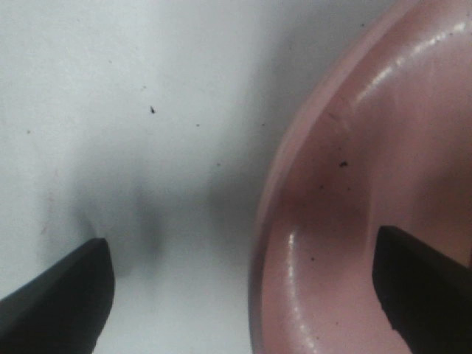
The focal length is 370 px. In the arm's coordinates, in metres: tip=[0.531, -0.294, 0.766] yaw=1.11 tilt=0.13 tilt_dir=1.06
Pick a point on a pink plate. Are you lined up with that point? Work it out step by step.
Pink plate: pixel (374, 154)
Where the gripper would land: (232, 243)
Error right in the image ≈ 0.047 m
Error up in the image ≈ 0.032 m
Image right, in the arm's axes = (cos(yaw), sin(yaw)) = (cos(1.11), sin(1.11)) = (0.445, 0.896)
Image up, in the arm's axes = (-sin(yaw), cos(yaw)) = (-0.896, 0.445)
Move = error right × image right + error up × image up = 0.047 × (0.445, 0.896) + 0.032 × (-0.896, 0.445) = (-0.008, 0.056) m
Goal = tip + move = (0.531, -0.294) + (-0.008, 0.056) = (0.523, -0.238) m
Length of the move = √((-0.008)² + 0.056²) = 0.057 m
Lined up (within 0.02 m)? 0.057 ≥ 0.02, so no
